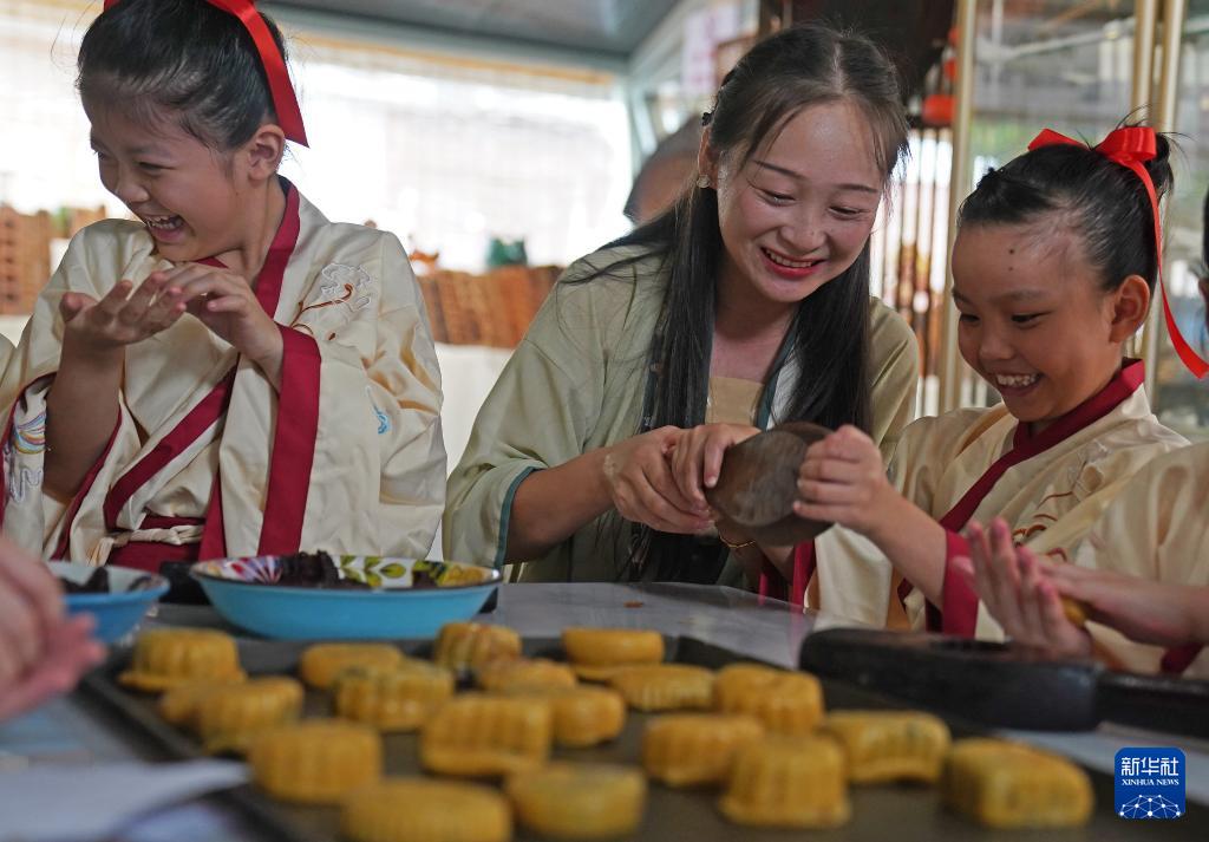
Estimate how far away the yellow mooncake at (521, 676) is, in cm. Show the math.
Edges: (476, 674), (575, 674)
Physical size ≈ 6.3 cm
Size in the image = 575 − 476 = 99 px
Focal length ≈ 1300 px
Distance = focal length × physical size / size in the image = 1300 × 6.3 / 99 = 82.7 cm
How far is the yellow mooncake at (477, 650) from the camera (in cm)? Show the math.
Edges: (433, 648), (522, 644)
Physical size ≈ 6.3 cm
Size in the image = √((522 − 433)² + (648 − 644)²) = 89 px
Distance = focal length × physical size / size in the image = 1300 × 6.3 / 89 = 92.0 cm
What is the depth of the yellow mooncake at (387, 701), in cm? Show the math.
Edges: (334, 690), (454, 690)
Physical size ≈ 7.1 cm
Size in the image = 454 − 334 = 120 px
Distance = focal length × physical size / size in the image = 1300 × 7.1 / 120 = 76.9 cm
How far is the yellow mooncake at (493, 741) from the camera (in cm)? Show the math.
Edges: (419, 735), (552, 735)
Physical size ≈ 7.0 cm
Size in the image = 552 − 419 = 133 px
Distance = focal length × physical size / size in the image = 1300 × 7.0 / 133 = 68.4 cm
